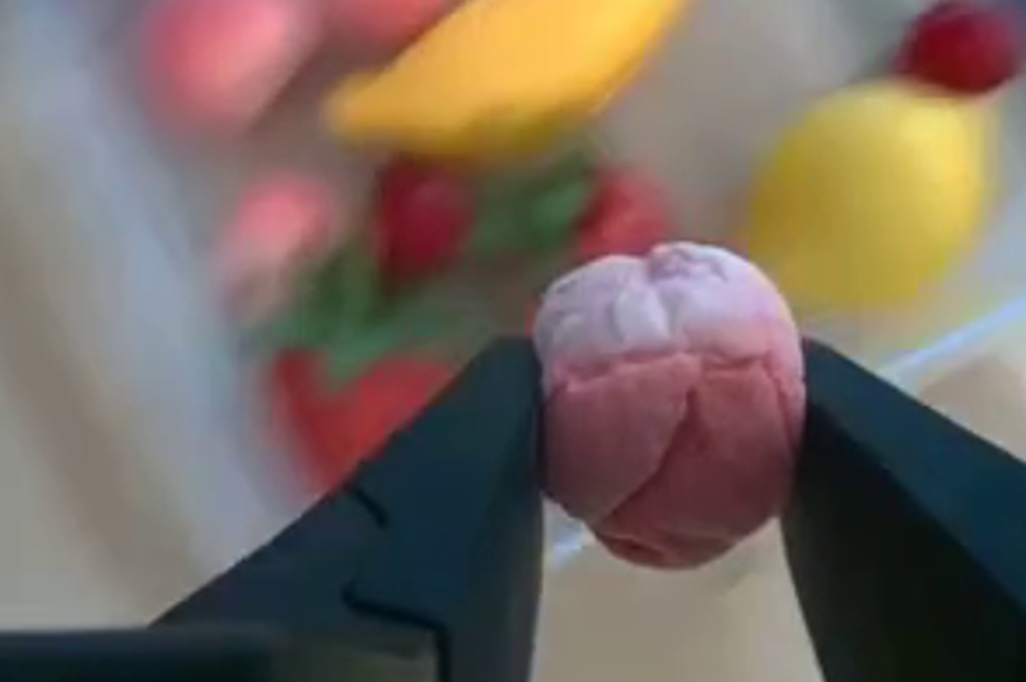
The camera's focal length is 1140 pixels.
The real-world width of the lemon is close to 4.6 cm.
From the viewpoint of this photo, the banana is 22.0 cm away.
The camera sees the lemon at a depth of 21.6 cm.
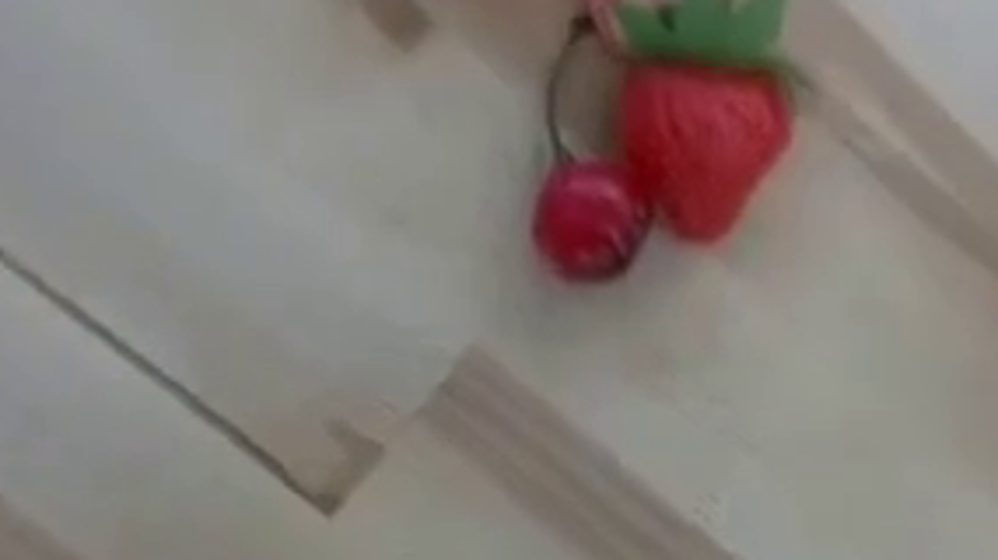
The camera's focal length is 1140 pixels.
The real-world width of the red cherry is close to 2.1 cm.
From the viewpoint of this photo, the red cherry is 20.8 cm away.
